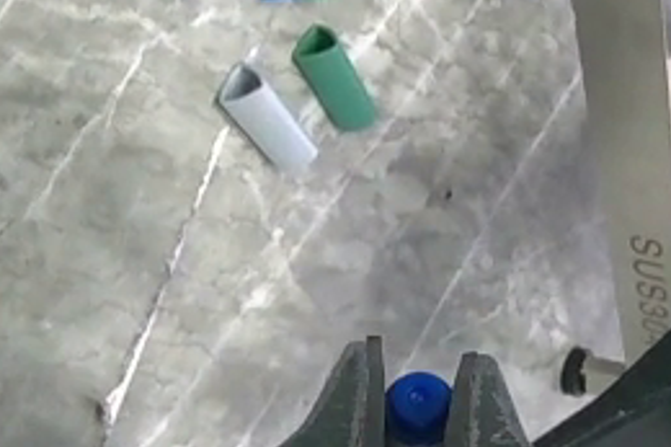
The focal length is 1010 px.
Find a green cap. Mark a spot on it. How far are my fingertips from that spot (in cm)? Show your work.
Where the fingertips would meet: pixel (433, 372), depth ≈ 14.9 cm
Green cap: pixel (326, 65), depth ≈ 26.8 cm
Ahead = object depth - fingertip depth = 26.8 - 14.9 = 11.9 cm
Right of the fingertips ≈ -3.3 cm
Down from the fingertips ≈ -6.7 cm
Total distance = sqrt(ahead^2 + right^2 + down^2) = sqrt(11.9^2 + (-3.3)^2 + (-6.7)^2) = 14.0 cm
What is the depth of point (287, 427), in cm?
29.6
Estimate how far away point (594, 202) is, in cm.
46.7
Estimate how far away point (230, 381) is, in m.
0.270
